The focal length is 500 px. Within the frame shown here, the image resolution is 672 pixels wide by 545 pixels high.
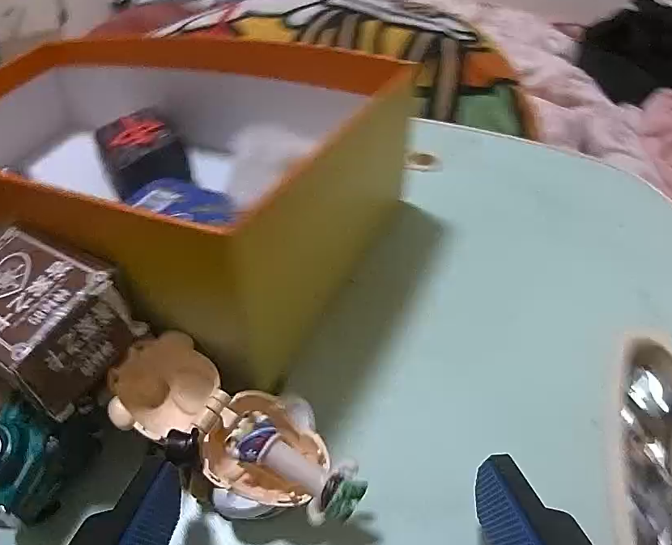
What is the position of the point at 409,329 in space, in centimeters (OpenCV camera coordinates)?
(2.7, 2.1, 18.3)

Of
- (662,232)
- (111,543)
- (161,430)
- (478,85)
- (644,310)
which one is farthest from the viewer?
(478,85)

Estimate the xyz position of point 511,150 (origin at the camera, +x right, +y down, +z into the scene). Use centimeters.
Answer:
(10.7, -7.7, 28.8)

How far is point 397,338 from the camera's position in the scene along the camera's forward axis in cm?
18.0

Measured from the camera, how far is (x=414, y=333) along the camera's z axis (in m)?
0.182

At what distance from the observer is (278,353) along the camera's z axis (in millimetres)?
157

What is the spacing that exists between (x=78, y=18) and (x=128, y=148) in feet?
4.545

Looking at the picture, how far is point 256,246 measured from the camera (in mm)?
122

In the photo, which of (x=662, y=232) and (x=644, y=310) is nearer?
(x=644, y=310)

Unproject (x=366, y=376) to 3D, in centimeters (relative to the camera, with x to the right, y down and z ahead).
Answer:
(1.0, 3.5, 16.7)

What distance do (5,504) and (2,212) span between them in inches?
4.02

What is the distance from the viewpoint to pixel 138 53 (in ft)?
0.811

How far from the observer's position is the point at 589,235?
22.8cm

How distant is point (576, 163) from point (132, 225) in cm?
26.2

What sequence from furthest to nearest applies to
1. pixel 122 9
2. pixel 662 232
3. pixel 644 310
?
pixel 122 9 > pixel 662 232 > pixel 644 310

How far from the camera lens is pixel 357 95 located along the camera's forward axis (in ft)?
0.718

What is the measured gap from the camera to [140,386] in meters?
0.131

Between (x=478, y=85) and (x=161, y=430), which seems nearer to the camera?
(x=161, y=430)

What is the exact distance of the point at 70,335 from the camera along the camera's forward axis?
0.393 ft

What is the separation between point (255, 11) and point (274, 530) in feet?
1.192

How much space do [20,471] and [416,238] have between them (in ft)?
0.597
